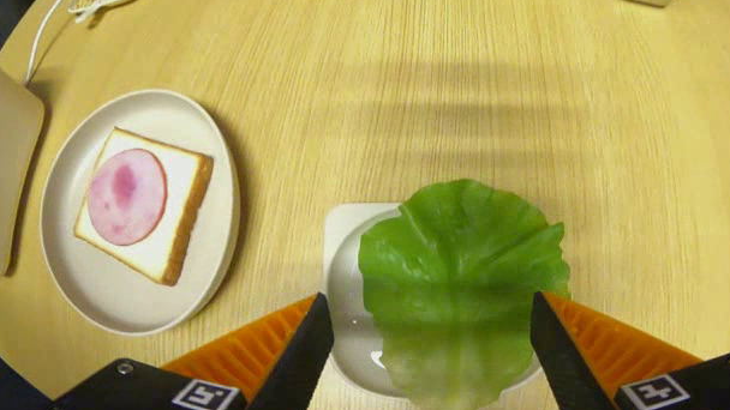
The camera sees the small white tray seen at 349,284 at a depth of 24.0 cm.
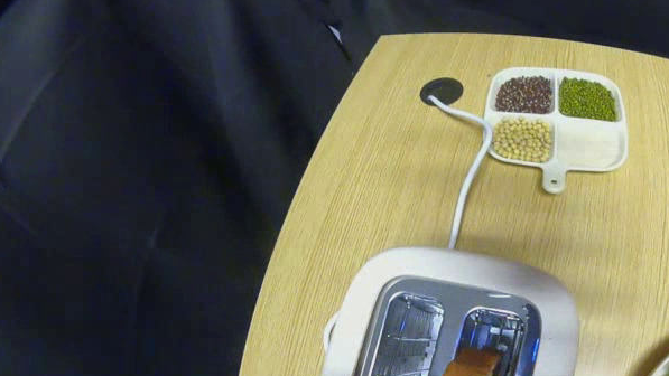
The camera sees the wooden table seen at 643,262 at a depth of 23.8 cm.
